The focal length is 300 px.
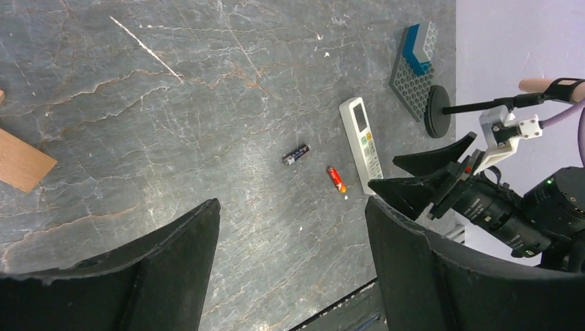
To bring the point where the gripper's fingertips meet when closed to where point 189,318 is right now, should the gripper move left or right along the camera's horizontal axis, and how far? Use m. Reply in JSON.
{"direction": "left", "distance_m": 0.036}

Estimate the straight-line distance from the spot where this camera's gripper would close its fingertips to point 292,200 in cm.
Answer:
21.6

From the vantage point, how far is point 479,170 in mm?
344

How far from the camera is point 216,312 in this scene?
0.971 feet

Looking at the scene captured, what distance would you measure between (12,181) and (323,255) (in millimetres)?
332

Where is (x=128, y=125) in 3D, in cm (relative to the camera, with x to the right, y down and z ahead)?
(-13.5, -3.2, 23.7)

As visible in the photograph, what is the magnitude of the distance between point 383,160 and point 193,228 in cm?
44.7

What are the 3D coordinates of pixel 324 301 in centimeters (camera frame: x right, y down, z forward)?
(3.8, 18.9, 41.2)

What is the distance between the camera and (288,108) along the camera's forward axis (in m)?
0.355

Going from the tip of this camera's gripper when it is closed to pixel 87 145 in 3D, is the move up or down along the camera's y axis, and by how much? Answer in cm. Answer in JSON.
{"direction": "up", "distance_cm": 3.5}

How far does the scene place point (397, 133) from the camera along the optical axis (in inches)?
21.25

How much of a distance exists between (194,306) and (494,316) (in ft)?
0.314

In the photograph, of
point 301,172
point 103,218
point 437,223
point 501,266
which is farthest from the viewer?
point 437,223

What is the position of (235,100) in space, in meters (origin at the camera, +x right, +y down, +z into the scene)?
(-0.063, -0.067, 0.304)

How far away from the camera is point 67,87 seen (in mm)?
209

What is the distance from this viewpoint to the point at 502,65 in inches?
28.32

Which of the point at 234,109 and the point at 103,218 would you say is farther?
the point at 234,109

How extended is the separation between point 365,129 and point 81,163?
1.125 feet

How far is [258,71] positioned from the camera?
1.058 feet

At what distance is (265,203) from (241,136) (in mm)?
80

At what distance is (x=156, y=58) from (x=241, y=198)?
15.3cm

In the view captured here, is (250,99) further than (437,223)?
No

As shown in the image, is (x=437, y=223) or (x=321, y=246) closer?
(x=321, y=246)

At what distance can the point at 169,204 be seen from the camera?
0.858 feet

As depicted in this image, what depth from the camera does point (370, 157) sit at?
445 millimetres

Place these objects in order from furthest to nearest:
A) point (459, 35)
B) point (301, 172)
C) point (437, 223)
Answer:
point (459, 35)
point (437, 223)
point (301, 172)

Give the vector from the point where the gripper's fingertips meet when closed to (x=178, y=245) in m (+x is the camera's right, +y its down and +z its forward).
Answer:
(-0.035, 0.006, -0.055)
